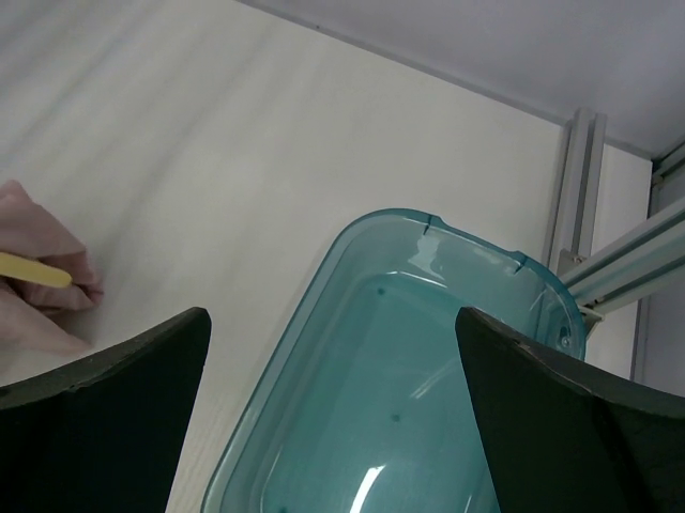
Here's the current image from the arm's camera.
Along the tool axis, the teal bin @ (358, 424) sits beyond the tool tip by 6.0 centimetres.
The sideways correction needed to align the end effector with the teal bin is 1.9 centimetres to the right.
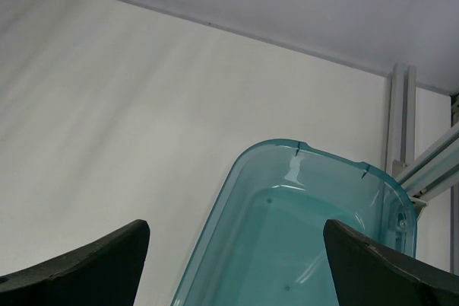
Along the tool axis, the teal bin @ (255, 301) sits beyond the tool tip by 5.9 centimetres.
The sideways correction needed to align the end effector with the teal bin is 2.1 centimetres to the right.
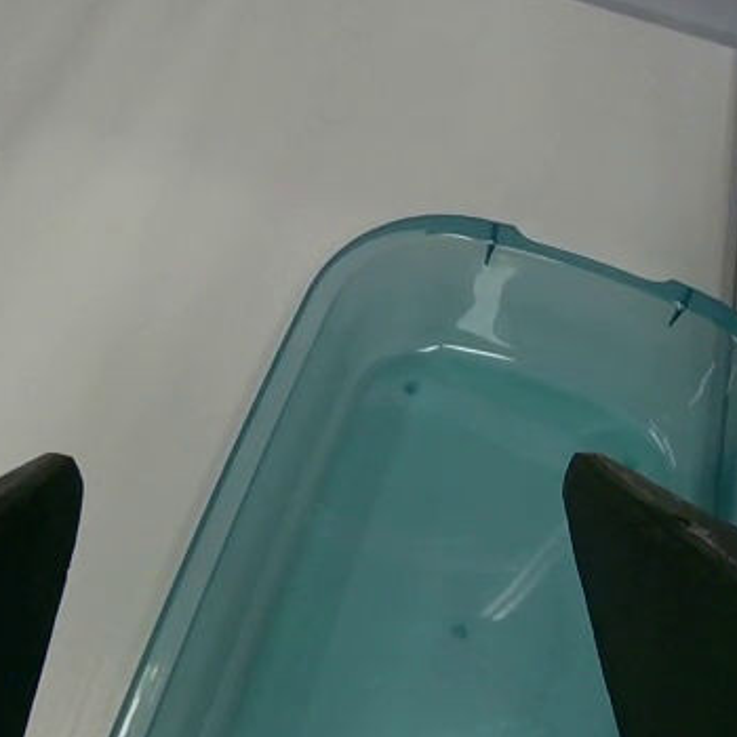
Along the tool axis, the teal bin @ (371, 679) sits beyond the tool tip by 5.7 centimetres.
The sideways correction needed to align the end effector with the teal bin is 1.9 centimetres to the right.
